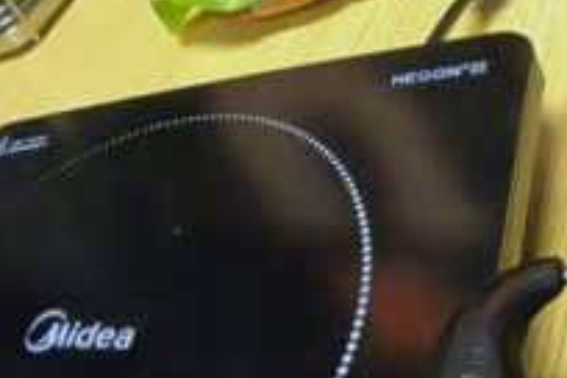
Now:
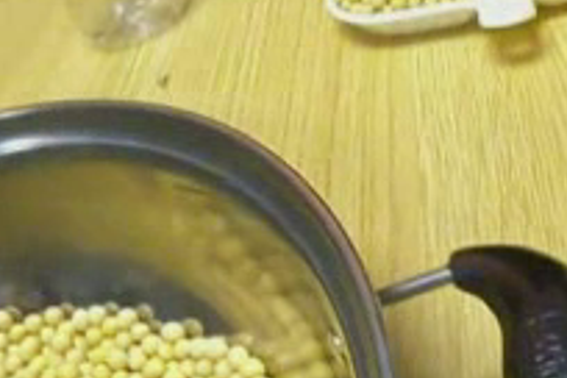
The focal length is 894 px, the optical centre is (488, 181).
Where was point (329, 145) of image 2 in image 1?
out of view
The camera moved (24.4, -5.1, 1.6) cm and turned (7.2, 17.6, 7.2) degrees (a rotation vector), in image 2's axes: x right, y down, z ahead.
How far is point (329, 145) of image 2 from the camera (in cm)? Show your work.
In image 1: out of view, so can't triangulate
Depth ≈ 31.5 cm
